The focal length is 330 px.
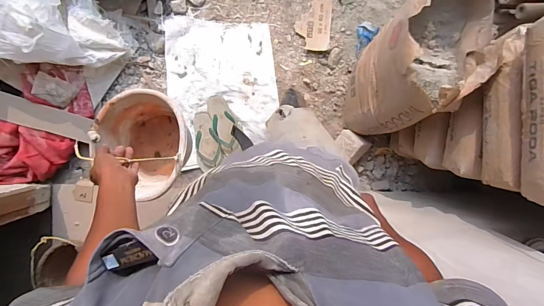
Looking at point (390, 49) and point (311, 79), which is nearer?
point (390, 49)

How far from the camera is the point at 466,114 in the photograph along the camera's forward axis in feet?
2.76

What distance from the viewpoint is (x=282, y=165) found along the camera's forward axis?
17.79 inches

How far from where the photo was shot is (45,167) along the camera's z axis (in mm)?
1295

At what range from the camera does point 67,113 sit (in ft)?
4.17

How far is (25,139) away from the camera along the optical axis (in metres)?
1.26

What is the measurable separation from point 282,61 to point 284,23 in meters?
0.17

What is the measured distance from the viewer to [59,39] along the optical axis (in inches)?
43.24

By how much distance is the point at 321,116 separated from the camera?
1354 mm

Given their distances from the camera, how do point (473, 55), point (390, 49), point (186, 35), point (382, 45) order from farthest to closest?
point (186, 35) > point (382, 45) > point (390, 49) > point (473, 55)

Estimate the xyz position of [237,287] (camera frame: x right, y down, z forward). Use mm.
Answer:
(-26, 101, 252)

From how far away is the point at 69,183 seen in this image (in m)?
1.32

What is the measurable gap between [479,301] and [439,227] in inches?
22.46

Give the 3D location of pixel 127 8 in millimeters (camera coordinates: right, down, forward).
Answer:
(-543, -547, 1265)

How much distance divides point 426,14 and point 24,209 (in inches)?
56.60

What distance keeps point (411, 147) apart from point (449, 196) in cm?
26.0

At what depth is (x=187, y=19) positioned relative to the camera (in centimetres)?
133.0

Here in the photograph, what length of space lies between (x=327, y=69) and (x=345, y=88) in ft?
0.34

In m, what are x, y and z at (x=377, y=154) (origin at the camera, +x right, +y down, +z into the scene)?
(0.426, 0.004, 1.328)

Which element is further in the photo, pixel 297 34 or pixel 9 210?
pixel 297 34

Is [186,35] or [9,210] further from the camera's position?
[186,35]

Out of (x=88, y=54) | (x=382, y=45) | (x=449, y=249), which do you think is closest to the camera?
(x=449, y=249)

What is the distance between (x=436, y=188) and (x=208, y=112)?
0.93 meters
